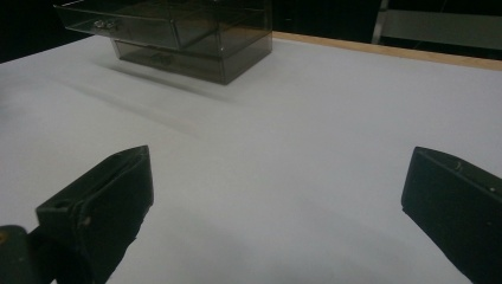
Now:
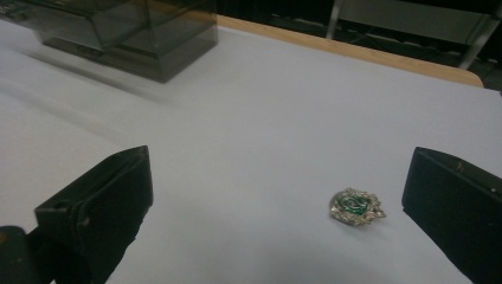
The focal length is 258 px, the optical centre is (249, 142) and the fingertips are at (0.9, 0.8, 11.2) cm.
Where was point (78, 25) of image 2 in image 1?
[161, 29]
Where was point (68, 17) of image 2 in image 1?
[154, 22]
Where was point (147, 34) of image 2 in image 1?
[214, 39]
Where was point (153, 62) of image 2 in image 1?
[216, 66]
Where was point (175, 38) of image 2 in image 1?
[239, 43]
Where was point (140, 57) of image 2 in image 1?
[205, 61]
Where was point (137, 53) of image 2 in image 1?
[203, 58]
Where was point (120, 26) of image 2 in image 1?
[194, 30]
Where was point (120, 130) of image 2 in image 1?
[188, 123]
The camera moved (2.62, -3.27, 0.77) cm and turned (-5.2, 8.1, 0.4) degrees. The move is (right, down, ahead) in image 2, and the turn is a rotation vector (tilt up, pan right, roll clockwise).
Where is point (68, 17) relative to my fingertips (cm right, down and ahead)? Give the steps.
Match in image 1: (154, 22)
Lens distortion: small
Without the rotation = (154, 22) rotated by (5.2, -8.1, -0.4) degrees = (103, -17)
Disparity in x = 103 - 68 = 35 px
Pixels from centre = 103 - 249 = -146 px
Depth = (focal length × move right - pixels from centre × move ahead) / disparity = (258 × 2.62 - (-146) × 0.77) / 35 = (675.96 - (-112.42)) / 35 = 788.38 / 35 = 22.5 cm
Right of the camera ≈ -16.1 cm
Down from the camera ≈ -11.1 cm
From the fingertips = (right, down, depth) - fingertips = (-16.1, -11.1, 22.5) - (0.9, 0.8, 11.2) = (-17.0, -11.9, 11.3) cm
If I closed now, would that point be between the fingertips? no
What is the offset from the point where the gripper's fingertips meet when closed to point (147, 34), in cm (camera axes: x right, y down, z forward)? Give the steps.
Match in image 1: (214, 39)
Lens distortion: small
Without the rotation = (214, 39) rotated by (5.2, -8.1, -0.4) degrees = (173, 7)
Disparity in y = 7 - 34 = -27 px
Pixels from centre = 7 - 142 = -135 px
Depth = (focal length × move down - pixels from centre × move ahead) / disparity = (258 × (-3.27) - (-135) × 0.77) / (-27) = (-843.66 - (-103.95)) / (-27) = -739.71 / (-27) = 27.4 cm
Right of the camera ≈ -11.0 cm
Down from the camera ≈ -11.6 cm
From the fingertips = (right, down, depth) - fingertips = (-11.0, -11.6, 27.4) - (0.9, 0.8, 11.2) = (-11.9, -12.4, 16.2) cm
If I closed now, would that point be between the fingertips? no
